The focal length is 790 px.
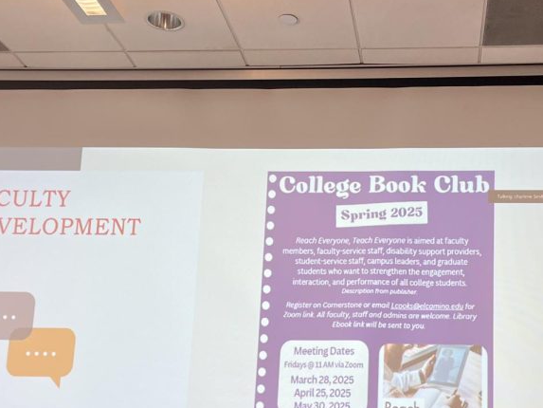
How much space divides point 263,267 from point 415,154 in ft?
2.84

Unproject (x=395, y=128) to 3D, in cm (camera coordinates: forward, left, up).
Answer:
(369, -58, 35)

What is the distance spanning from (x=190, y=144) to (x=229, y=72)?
403mm

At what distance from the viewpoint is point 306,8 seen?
3367 millimetres

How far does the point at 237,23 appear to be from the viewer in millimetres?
3523

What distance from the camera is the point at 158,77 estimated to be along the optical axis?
4.00 metres

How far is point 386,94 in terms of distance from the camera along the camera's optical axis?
12.3 ft

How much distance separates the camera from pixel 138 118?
395 cm

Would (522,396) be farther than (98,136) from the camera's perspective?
No

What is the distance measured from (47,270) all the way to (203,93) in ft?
3.64

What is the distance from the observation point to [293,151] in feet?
12.3

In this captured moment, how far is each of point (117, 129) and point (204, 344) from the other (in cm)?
114

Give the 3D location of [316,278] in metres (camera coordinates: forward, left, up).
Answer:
(3.54, -0.21, -0.33)

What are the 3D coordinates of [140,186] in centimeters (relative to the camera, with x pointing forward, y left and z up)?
(383, 61, 7)

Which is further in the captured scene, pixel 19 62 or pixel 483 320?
pixel 19 62

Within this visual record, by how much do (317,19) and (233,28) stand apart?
38 cm

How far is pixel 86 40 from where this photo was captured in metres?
3.76

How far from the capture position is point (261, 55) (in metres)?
3.77

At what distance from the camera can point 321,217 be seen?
363 centimetres

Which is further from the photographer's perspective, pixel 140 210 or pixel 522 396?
pixel 140 210

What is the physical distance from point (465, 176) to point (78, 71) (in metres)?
1.96
